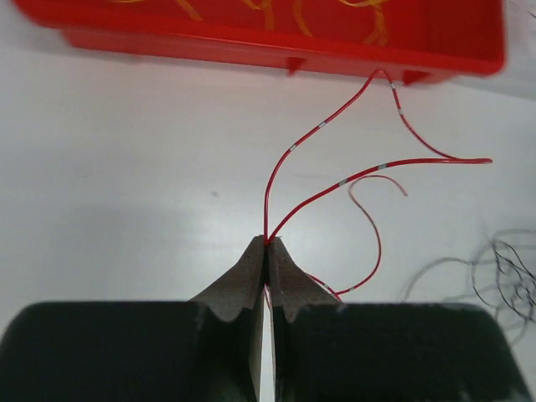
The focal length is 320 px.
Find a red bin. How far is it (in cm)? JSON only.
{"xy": [251, 43], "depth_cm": 24.6}
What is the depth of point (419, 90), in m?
0.383
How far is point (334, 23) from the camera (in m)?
0.347
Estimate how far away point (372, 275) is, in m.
0.366
